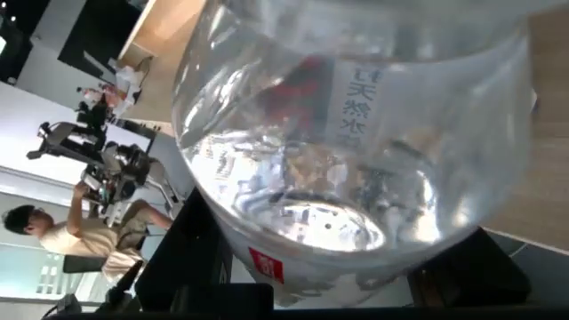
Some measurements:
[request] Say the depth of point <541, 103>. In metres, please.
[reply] 0.393 metres.
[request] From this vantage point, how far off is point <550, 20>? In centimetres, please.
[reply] 42.5 centimetres.
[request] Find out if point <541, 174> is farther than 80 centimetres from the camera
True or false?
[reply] False.
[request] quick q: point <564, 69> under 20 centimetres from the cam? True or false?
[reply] False.
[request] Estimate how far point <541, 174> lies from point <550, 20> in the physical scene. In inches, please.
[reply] 9.5 inches.
